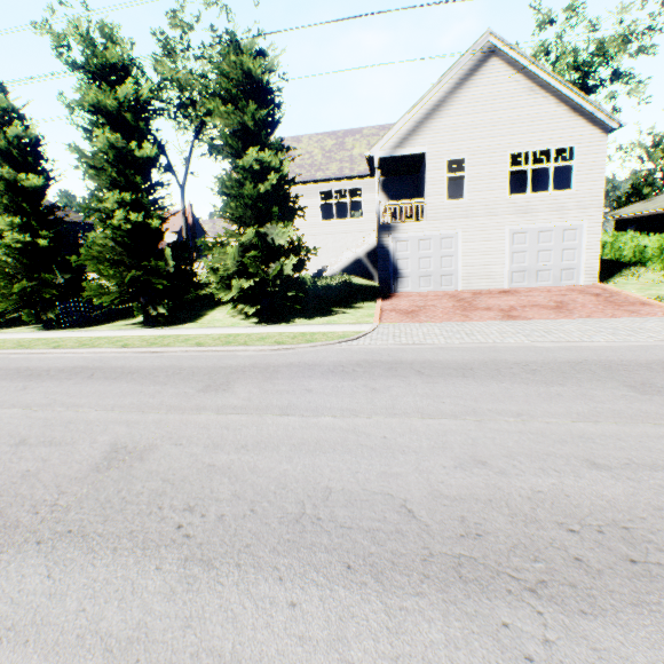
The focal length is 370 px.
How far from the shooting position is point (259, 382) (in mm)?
7856

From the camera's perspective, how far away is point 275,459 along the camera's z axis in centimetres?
483

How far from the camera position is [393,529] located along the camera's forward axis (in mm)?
3540

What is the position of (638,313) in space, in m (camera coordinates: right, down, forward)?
(10.41, -0.66, 12.73)

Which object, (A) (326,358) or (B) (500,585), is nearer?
(B) (500,585)

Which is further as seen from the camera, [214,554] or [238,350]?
[238,350]

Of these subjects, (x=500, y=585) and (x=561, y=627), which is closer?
(x=561, y=627)

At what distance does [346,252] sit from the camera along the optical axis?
22442mm

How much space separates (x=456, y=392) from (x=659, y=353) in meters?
5.31

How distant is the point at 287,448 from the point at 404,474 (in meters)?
1.64

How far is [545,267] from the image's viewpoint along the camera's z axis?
17.8 metres

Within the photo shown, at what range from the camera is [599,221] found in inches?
670

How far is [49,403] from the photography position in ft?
23.9

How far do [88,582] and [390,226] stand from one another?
17.8m

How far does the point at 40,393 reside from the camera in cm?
795

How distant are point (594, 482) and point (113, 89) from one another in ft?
63.3

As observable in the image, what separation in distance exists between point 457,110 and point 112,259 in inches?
668

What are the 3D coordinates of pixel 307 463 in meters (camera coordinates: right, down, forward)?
(-0.32, 1.67, 4.72)

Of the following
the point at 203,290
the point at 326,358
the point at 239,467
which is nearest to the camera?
the point at 239,467

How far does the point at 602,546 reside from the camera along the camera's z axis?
128 inches

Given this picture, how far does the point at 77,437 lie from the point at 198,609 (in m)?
4.19

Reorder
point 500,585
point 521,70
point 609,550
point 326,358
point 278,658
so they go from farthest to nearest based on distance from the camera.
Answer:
1. point 521,70
2. point 326,358
3. point 609,550
4. point 500,585
5. point 278,658

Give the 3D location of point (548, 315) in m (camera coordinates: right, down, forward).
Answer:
(7.70, -0.60, 13.22)
